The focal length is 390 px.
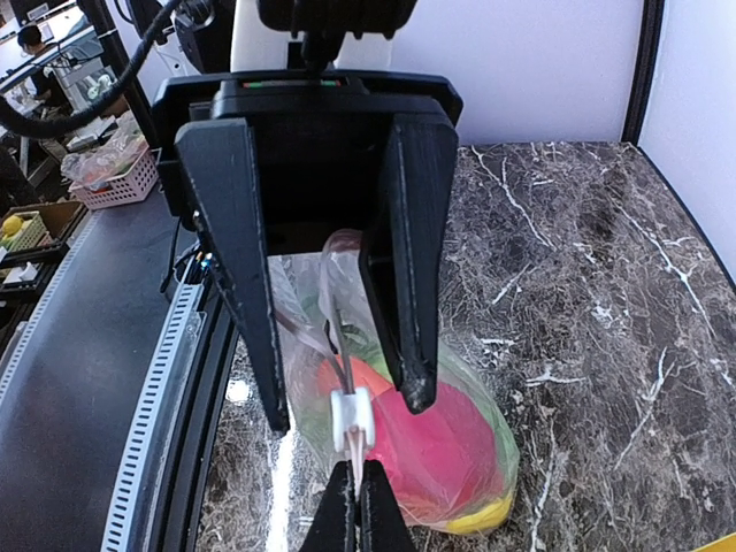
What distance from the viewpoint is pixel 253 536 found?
32.2cm

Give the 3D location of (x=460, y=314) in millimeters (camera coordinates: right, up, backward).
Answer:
(123, -45, -457)

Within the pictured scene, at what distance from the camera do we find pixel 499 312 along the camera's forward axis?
17.64 inches

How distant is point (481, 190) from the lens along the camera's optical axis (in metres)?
0.601

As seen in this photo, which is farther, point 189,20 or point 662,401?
point 662,401

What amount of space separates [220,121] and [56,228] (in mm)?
1545

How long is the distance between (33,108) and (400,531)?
145.40 inches

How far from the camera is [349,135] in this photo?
0.360ft

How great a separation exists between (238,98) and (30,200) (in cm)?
304.7

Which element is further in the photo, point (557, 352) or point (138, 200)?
point (138, 200)

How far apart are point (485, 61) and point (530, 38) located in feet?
0.317

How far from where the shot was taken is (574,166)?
60.8cm

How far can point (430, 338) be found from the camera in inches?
3.72

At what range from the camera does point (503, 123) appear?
696mm

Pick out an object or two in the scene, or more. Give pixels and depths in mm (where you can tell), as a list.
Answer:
- red fruit [460,443]
- zipper strip [337,334]
- white slider [350,419]: 93 mm

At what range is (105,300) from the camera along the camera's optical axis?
579 mm

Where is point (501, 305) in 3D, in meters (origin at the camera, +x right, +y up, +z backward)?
(0.175, -0.034, -0.455)
